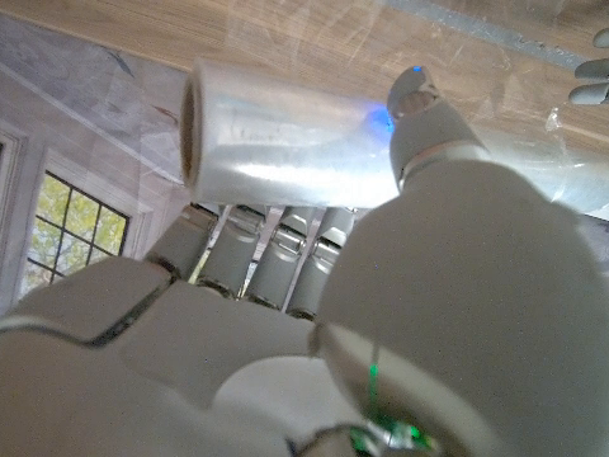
- Compute the depth of the roll at <294, 133> in camera coordinates. Report lengths in inches. Round it.
- Around 4 inches.
- From the camera, how far is the surface at <131, 46>? Report lengths in inches. Round it.
- Around 18 inches.
- Find the distance between the surface at <131, 46> and the roll at <294, 133>. Report lengths in inches. Round it.
- Best guess: 21 inches.
- Need the camera-distance difference: the surface at <484, 175> minus the surface at <532, 394>. Report lengths in inches. Round it.
- Roughly 1 inch farther from the camera.
- Is the surface at <85, 67> less than 30 inches from the camera? Return a boolean.
- True
- ok so the surface at <249, 151> and the surface at <416, 278>, which one is further away from the camera in this shot
- Probably the surface at <249, 151>.
- Checking: how far is the surface at <329, 328> from my camera right now? Report lengths in inches. Round it.
- I'd estimate 2 inches.
